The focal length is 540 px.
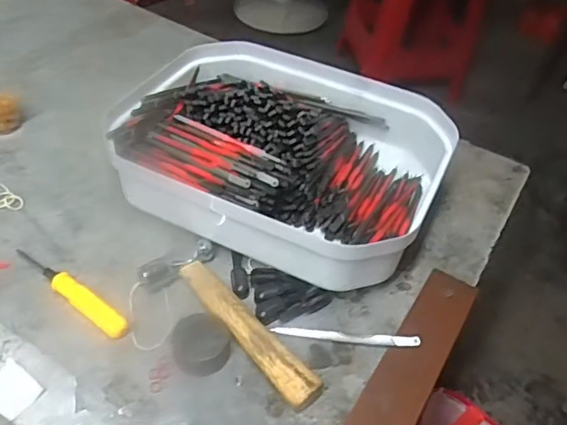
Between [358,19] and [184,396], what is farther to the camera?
[358,19]

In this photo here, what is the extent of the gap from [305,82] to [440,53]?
1.79 meters

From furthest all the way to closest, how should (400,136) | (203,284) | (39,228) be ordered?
1. (400,136)
2. (39,228)
3. (203,284)

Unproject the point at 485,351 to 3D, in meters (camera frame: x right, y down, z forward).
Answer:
(0.423, 0.292, 1.146)

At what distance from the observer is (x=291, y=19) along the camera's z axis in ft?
7.16

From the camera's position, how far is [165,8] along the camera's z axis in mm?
2142

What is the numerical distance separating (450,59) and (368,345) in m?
1.98

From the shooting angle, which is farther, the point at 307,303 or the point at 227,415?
the point at 307,303

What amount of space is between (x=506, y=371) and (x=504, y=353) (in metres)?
0.04

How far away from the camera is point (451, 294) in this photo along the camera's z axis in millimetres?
430

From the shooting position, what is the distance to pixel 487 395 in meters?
1.10

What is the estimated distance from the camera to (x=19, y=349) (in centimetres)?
37.2

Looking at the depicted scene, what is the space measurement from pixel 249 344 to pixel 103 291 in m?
0.12

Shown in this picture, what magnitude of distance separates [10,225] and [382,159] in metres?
0.34

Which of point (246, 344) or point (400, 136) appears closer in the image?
point (246, 344)

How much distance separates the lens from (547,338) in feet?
4.07

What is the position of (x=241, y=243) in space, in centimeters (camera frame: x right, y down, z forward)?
(-3.4, 2.5, 43.4)

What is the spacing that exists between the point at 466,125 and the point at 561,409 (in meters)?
1.34

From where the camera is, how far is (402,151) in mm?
527

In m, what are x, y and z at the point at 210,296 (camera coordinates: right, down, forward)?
(-0.053, 0.061, 0.396)

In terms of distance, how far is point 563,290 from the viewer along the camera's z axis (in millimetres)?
1288

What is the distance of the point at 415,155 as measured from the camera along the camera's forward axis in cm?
51.9

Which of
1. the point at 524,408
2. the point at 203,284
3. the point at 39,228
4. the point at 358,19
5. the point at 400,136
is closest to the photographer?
the point at 203,284
